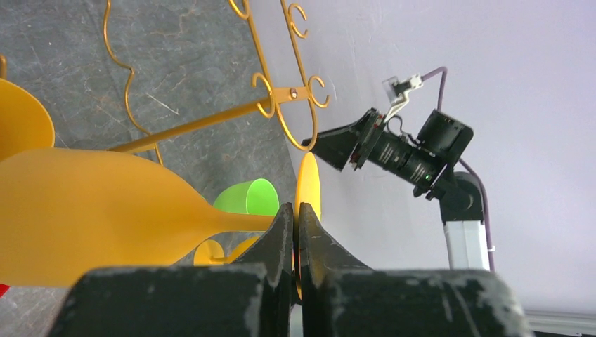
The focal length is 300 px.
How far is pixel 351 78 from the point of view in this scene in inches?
31.44

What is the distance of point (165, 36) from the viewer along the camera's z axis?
57.0 centimetres

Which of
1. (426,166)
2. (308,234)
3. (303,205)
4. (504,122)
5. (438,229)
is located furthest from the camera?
(438,229)

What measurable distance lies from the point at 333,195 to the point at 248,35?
1.652ft

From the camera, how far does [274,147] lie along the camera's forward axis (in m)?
0.826

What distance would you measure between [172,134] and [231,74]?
1.377ft

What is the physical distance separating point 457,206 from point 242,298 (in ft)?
1.592

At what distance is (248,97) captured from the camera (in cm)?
76.1

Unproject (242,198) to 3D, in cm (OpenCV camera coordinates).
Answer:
(-9.1, 4.3, 45.5)

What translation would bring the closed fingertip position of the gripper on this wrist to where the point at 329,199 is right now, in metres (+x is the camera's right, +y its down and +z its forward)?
(0.081, 0.070, 0.764)

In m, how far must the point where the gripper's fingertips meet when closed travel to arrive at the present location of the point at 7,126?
0.273

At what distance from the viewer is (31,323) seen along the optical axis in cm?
34.7

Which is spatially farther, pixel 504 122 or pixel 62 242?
pixel 504 122

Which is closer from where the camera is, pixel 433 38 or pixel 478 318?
pixel 478 318

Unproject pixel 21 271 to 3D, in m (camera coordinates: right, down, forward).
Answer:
(-0.137, 0.050, 0.147)

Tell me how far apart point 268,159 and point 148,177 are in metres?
0.637

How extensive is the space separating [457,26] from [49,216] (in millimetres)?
782

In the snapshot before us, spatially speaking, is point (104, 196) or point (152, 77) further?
point (152, 77)

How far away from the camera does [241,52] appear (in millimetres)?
767

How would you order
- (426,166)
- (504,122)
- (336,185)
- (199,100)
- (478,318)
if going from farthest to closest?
(336,185), (504,122), (199,100), (426,166), (478,318)

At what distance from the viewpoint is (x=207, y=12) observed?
0.679 metres

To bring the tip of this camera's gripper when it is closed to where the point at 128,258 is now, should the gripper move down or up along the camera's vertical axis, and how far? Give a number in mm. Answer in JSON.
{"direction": "down", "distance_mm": 25}

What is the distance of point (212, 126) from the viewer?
63.9 cm

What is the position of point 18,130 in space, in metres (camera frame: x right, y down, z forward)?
(-0.240, -0.033, 0.254)

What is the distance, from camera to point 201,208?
0.532 feet

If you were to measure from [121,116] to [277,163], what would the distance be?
41.9 cm

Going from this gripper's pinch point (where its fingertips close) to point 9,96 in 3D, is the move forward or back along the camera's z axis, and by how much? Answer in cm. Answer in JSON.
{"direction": "forward", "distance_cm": 9.1}
